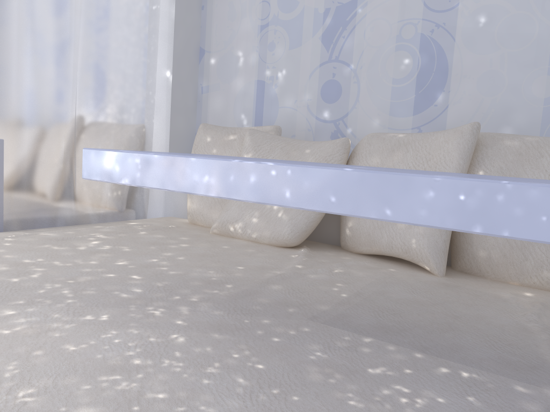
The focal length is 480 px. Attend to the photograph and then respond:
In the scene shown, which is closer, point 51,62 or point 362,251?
point 362,251

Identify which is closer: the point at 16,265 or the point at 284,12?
the point at 16,265

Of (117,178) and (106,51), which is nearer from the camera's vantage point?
(117,178)

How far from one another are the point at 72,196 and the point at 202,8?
127cm

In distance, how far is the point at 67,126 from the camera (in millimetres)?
2141

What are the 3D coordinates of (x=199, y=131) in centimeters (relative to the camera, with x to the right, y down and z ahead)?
(-38, -38, 240)

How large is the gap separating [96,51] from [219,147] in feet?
2.36

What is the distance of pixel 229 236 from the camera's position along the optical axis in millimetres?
2015

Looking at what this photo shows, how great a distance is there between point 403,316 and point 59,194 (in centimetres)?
168

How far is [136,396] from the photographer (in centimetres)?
66

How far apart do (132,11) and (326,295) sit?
1.85 meters

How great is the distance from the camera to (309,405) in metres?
0.69

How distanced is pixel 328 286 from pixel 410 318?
0.28 m

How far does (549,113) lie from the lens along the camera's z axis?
68.8 inches

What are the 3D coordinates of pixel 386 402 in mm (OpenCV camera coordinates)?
(169, 298, 724)

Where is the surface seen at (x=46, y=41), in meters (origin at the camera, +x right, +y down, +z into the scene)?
(-0.97, -0.70, 2.02)

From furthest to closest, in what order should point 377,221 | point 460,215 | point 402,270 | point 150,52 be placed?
point 150,52, point 377,221, point 402,270, point 460,215

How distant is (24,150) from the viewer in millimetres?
2014

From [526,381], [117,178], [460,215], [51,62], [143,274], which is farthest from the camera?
[51,62]

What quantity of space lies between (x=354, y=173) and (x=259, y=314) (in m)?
0.52

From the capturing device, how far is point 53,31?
206cm

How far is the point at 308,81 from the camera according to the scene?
2300 millimetres

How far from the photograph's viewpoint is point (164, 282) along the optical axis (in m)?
1.26
